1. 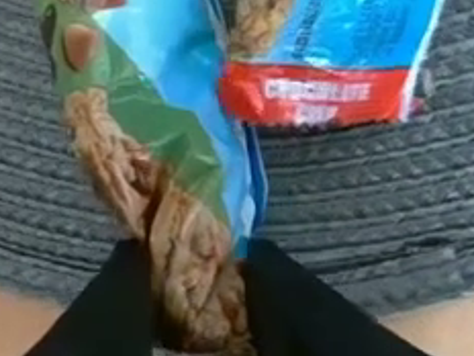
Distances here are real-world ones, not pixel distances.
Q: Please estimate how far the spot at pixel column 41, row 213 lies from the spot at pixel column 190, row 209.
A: My estimate is 4.5 cm.
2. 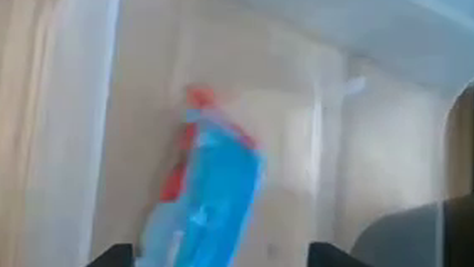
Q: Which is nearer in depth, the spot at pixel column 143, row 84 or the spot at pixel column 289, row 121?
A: That would be the spot at pixel column 143, row 84.
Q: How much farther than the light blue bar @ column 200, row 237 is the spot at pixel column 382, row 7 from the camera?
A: 4.1 cm, approximately.
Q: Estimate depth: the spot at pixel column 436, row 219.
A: About 22.0 cm.
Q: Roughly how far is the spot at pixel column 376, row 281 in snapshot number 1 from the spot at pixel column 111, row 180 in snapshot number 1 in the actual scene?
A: Estimated: 5.2 cm.
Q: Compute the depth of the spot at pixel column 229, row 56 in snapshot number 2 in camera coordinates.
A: Roughly 22.5 cm from the viewpoint.
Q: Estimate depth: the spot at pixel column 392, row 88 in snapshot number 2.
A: Approximately 27.9 cm.
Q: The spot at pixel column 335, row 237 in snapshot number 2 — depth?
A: Maybe 24.4 cm.
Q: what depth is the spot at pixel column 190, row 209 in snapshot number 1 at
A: Depth: 9.9 cm.
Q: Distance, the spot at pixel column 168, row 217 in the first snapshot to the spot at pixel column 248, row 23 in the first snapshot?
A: 3.3 cm or so.
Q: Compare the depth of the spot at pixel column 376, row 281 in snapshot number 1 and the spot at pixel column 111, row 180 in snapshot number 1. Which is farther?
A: Farther: the spot at pixel column 376, row 281 in snapshot number 1
